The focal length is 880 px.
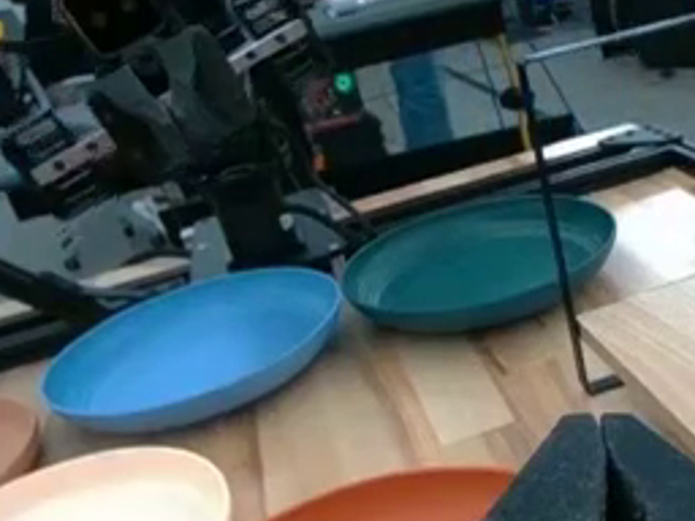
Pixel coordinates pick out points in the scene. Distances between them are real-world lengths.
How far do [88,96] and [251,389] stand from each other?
0.612 ft

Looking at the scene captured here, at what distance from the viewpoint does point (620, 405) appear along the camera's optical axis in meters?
0.443

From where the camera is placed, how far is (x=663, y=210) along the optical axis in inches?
26.74

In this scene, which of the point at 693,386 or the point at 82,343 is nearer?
the point at 693,386

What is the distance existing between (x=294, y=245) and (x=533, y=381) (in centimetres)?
30.5

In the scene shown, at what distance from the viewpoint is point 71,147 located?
0.546 metres

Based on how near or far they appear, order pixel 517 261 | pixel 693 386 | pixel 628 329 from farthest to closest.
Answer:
pixel 517 261 > pixel 628 329 > pixel 693 386

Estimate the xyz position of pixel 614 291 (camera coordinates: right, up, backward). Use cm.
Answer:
(17.9, -2.1, -56.9)

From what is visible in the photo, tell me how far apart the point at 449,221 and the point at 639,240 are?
14.6 centimetres

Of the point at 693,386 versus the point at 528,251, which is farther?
the point at 528,251

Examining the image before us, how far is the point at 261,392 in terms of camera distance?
0.548 metres

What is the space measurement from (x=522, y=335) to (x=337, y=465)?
0.151 m

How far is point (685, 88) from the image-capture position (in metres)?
3.799

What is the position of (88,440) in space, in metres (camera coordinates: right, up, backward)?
(-0.157, -0.113, -0.587)

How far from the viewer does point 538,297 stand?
21.14 inches

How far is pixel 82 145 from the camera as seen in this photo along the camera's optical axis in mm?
545

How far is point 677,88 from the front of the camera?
3.828 m

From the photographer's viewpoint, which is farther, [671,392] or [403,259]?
[403,259]

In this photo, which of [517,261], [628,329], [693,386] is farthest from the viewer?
[517,261]

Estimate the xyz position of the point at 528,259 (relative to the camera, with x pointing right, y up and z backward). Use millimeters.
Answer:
(131, 1, -628)

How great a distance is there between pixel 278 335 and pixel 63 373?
0.449 feet

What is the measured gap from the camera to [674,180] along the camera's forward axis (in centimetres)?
72.9

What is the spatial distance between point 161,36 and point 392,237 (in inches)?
8.80
